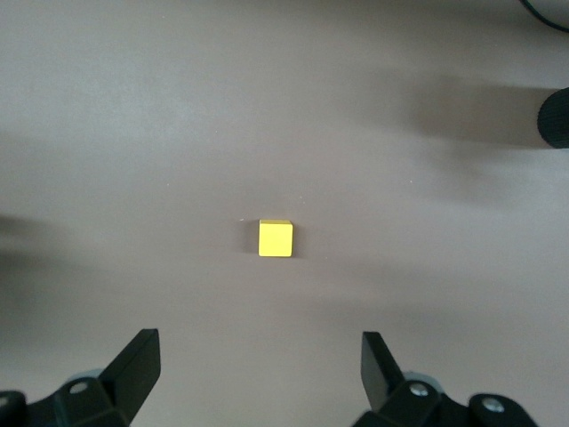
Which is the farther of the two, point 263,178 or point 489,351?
point 489,351

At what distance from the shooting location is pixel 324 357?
0.591 meters

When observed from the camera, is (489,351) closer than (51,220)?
No

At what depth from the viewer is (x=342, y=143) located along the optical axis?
0.552 m

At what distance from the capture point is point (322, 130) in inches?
21.62

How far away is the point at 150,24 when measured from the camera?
20.64 inches

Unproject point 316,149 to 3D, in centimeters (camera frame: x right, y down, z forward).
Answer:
(4.7, -10.4, 55.2)

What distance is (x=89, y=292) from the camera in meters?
0.567

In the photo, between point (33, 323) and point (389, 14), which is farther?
point (33, 323)

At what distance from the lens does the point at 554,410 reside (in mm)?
613

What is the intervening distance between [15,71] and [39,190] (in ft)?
0.606

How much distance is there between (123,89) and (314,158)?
12.55 inches

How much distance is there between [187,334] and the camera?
58.0cm

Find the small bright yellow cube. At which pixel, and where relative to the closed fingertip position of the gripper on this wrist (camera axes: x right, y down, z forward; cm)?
(276, 239), offset (-0.4, -2.2, 35.7)

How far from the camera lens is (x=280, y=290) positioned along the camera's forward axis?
0.576m

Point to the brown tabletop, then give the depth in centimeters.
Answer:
[427,222], 57.0 centimeters

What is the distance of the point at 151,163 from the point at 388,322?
0.474 metres

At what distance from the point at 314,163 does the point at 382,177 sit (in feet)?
0.375

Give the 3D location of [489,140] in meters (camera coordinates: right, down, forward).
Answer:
(0.331, -0.122, 0.557)
